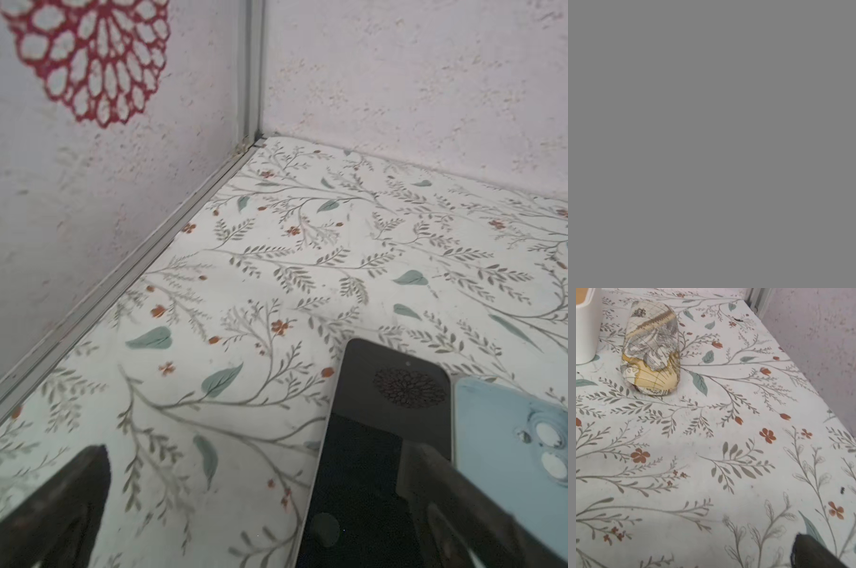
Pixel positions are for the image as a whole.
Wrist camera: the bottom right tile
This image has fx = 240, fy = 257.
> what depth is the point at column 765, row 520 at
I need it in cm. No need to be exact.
19 centimeters.
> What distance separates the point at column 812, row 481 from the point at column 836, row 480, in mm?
27 millimeters.
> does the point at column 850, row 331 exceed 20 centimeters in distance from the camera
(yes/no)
Yes.
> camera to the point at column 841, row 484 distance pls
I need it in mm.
243 millimeters.
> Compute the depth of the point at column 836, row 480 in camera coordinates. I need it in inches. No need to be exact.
10 inches.
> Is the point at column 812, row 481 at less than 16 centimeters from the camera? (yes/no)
No.
